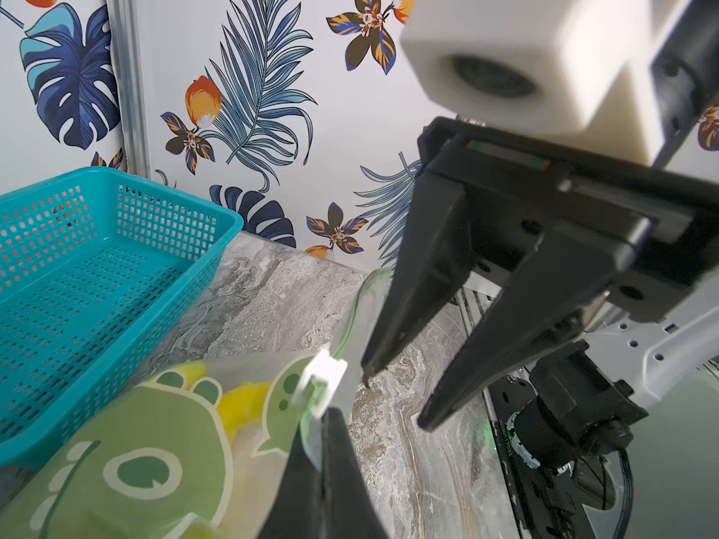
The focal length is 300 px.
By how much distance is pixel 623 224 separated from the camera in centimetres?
10.3

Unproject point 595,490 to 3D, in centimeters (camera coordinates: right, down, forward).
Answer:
(27.3, 24.2, 40.2)

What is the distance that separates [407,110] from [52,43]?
55.8 cm

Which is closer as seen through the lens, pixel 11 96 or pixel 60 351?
pixel 60 351

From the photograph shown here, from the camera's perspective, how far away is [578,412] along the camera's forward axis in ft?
1.100

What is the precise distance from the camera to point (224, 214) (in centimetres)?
43.2

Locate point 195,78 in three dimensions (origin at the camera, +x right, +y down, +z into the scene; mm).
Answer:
(-307, -333, 515)

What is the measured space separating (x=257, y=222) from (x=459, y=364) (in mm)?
621

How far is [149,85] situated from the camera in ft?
1.726

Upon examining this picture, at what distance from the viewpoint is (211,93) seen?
52.6 centimetres

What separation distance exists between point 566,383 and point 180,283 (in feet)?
1.371

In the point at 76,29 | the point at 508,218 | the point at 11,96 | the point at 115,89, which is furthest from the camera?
the point at 115,89

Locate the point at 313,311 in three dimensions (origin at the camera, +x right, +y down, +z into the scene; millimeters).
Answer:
(-79, 62, 493)

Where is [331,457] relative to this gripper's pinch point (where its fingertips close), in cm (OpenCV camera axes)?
(0.4, -0.4, -2.3)

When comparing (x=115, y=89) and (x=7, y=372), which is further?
(x=115, y=89)

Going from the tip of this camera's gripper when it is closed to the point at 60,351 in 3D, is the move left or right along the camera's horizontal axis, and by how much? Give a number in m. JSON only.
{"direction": "left", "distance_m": 0.327}

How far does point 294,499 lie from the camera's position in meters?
0.063

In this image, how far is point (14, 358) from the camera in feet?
0.935

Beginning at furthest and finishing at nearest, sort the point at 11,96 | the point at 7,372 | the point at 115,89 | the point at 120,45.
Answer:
the point at 115,89
the point at 120,45
the point at 11,96
the point at 7,372

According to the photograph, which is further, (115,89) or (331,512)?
(115,89)

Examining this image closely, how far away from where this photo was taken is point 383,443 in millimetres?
368

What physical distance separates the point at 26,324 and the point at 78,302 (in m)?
0.053

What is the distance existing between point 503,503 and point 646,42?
0.427m

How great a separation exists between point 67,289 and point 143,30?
44.1cm

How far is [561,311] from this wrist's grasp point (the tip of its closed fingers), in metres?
0.082

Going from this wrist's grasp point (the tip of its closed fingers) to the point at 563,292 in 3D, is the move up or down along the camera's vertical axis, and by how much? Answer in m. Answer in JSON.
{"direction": "up", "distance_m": 0.040}

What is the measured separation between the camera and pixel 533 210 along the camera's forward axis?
4.54 inches
